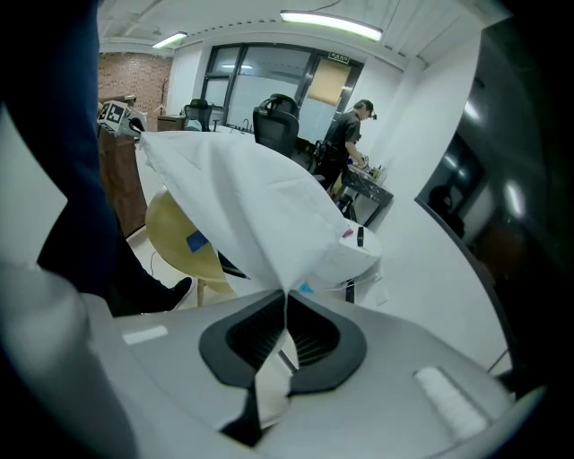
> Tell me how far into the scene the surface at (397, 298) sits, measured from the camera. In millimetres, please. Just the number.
614
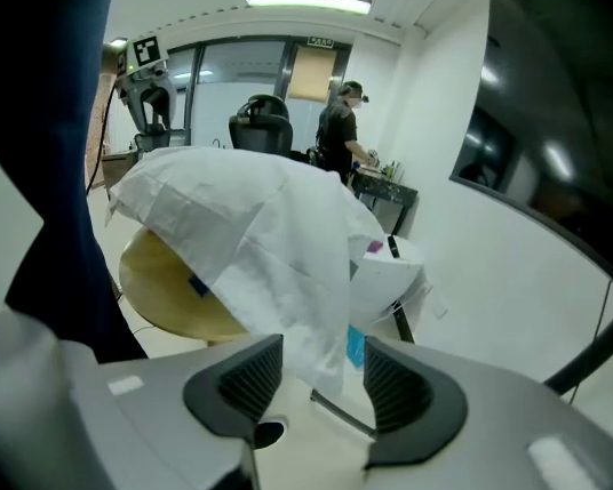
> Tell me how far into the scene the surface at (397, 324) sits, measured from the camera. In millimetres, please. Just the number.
1081
